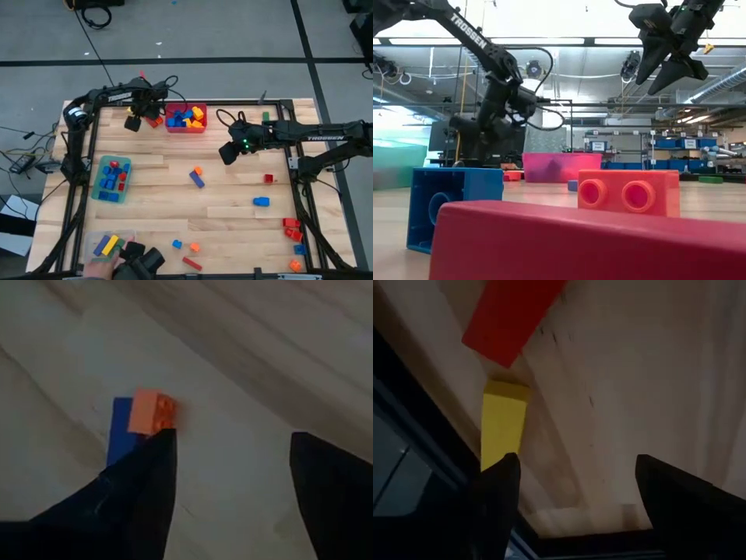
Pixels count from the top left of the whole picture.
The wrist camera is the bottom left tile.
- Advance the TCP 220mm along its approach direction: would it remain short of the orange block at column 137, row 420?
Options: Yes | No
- No
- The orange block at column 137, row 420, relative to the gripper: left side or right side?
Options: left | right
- left
